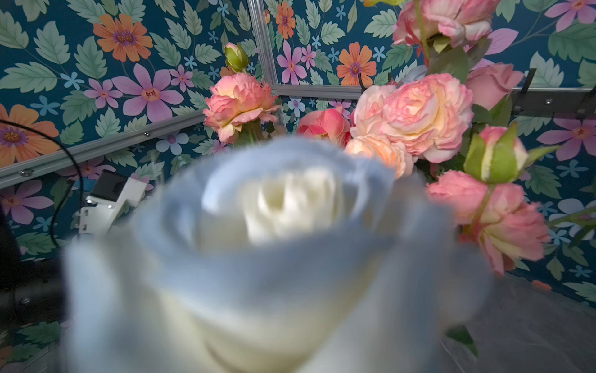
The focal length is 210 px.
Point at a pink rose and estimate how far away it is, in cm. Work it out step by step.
Position in the image: (371, 145)
Edges: (355, 137), (412, 168)
Size in the image = sqrt((412 - 355)^2 + (168 - 137)^2) = 65 px
Real size ≈ 5.7 cm
Distance from the camera = focal length * real size / size in the image = 210 * 5.7 / 65 = 18.4 cm
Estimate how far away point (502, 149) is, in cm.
11.9
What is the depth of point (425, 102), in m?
0.174
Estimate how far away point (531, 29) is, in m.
0.329
